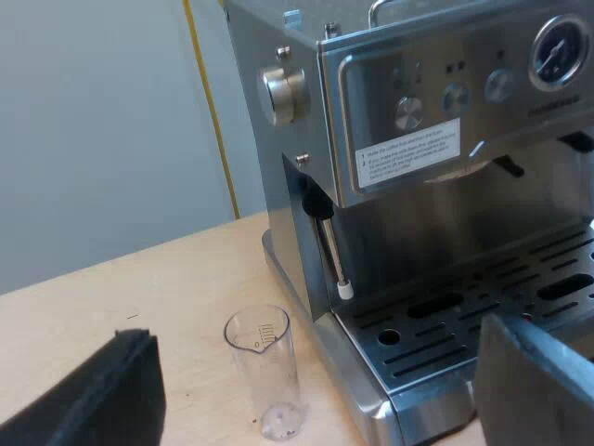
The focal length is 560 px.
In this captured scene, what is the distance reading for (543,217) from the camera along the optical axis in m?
0.564

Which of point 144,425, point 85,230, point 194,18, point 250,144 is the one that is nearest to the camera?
point 144,425

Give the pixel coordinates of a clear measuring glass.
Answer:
(264, 372)

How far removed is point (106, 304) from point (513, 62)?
53.8cm

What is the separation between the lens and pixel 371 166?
336 mm

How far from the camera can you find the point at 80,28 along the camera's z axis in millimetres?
923

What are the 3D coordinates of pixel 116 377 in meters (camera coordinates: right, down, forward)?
(-0.031, 0.023, 0.094)

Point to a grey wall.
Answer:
(102,122)

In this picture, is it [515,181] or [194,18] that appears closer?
[515,181]

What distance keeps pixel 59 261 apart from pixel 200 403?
2.185 ft

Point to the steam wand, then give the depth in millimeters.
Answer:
(332,251), 478 millimeters

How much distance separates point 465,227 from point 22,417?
0.493 meters

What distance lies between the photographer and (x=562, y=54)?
1.143 feet

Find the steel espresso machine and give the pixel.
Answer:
(436, 185)

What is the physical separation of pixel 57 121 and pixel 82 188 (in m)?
0.127

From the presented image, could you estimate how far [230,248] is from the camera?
2.447 ft

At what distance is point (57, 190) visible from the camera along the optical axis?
1.016m

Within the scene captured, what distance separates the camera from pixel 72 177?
101.7 cm

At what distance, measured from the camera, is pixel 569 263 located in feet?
1.733

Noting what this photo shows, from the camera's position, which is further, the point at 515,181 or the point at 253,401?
the point at 515,181

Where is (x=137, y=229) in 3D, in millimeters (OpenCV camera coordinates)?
(-330, -14, 1114)
